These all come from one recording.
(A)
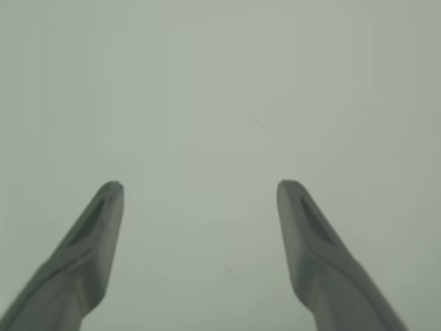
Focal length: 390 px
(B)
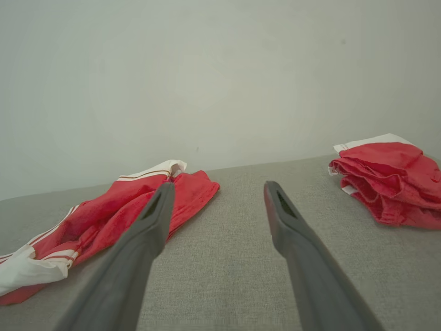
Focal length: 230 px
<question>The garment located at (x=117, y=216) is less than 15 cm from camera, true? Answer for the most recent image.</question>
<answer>no</answer>
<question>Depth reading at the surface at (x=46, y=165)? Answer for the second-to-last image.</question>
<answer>roughly 66.1 cm</answer>
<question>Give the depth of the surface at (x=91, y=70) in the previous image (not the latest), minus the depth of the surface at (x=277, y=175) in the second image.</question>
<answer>19.9 cm</answer>
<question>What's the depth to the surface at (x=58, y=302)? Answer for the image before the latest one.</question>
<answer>roughly 6.7 cm</answer>
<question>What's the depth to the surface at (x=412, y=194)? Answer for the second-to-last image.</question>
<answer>roughly 48.0 cm</answer>
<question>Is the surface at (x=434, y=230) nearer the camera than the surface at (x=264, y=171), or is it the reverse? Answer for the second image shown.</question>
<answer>the surface at (x=434, y=230)</answer>
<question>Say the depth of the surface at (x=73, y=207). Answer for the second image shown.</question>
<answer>roughly 38.7 cm</answer>
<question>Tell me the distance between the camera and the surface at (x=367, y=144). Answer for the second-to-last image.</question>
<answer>roughly 48.8 cm</answer>
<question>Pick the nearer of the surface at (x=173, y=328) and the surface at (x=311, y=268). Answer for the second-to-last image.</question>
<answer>the surface at (x=311, y=268)</answer>
